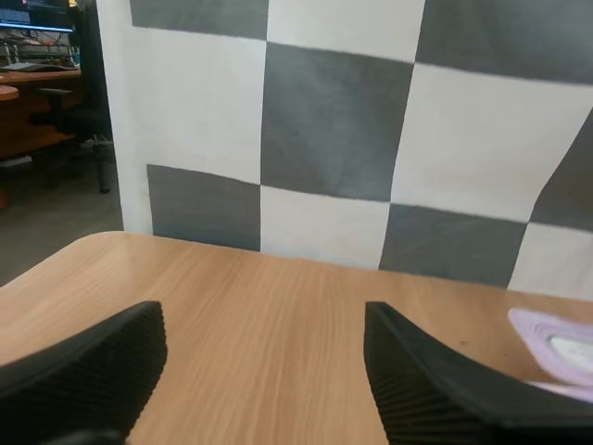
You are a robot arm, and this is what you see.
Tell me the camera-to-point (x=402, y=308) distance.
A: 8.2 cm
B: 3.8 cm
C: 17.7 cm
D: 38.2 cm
D
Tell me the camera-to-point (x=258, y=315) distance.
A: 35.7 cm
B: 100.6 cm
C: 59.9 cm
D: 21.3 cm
A
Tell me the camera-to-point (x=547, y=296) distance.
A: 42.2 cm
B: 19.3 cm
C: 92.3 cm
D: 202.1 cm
A
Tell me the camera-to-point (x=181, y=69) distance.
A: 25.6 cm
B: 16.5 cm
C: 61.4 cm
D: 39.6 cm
D
